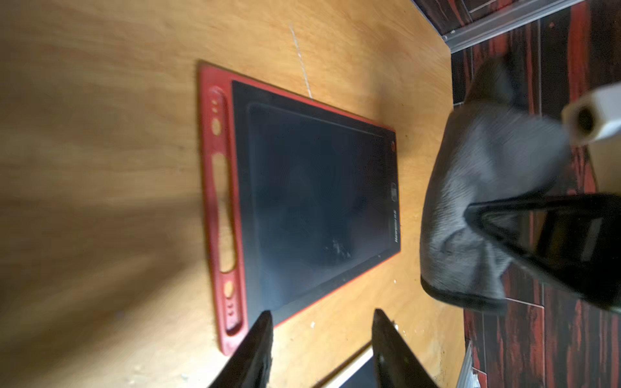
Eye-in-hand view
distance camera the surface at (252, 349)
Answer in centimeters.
Somewhere near 6.8 centimeters.
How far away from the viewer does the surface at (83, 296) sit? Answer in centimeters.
Its depth is about 8.1 centimeters.
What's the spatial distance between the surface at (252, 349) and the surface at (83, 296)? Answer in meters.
About 0.069 meters, straight-line.
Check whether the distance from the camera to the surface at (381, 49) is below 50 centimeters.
yes
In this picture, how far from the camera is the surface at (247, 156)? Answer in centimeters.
Somewhere near 12.8 centimeters.
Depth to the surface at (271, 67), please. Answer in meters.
Approximately 0.143 meters.
